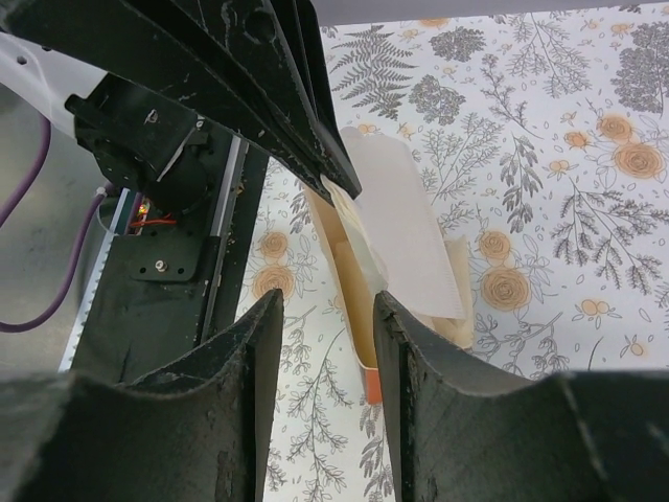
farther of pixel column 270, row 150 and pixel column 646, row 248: Pixel column 646, row 248.
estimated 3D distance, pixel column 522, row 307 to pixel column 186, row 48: 31.3cm.
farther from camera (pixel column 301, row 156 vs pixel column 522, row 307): Pixel column 522, row 307.
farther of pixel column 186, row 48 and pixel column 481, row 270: Pixel column 481, row 270.
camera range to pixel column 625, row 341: 31.0cm.
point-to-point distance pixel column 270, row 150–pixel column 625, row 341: 31.5cm.
